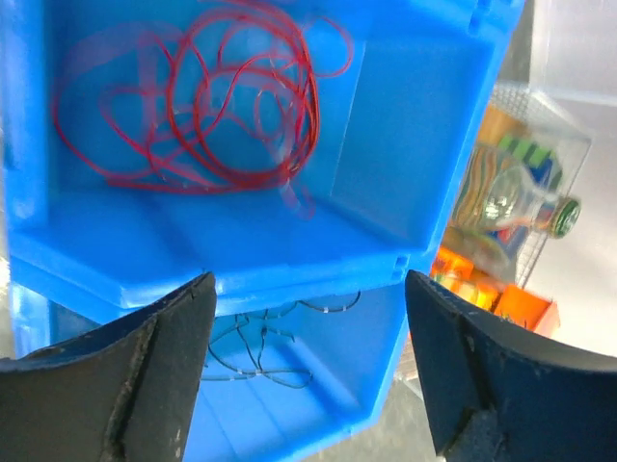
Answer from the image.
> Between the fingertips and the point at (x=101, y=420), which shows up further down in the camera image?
the point at (x=101, y=420)
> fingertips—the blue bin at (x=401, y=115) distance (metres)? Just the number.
0.171
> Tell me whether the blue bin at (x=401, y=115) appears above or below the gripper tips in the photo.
above
